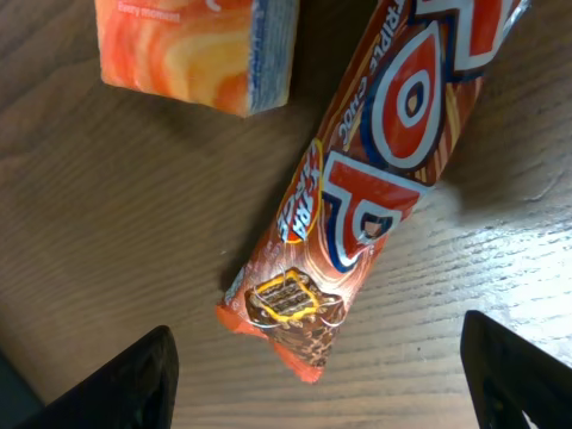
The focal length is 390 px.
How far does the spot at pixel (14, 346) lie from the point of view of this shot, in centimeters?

28.2 cm

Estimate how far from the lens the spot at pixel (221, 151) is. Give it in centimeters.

14.3 cm

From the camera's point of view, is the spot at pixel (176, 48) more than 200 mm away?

No

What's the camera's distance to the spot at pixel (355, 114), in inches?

3.8 in

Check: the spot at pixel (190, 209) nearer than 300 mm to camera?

Yes

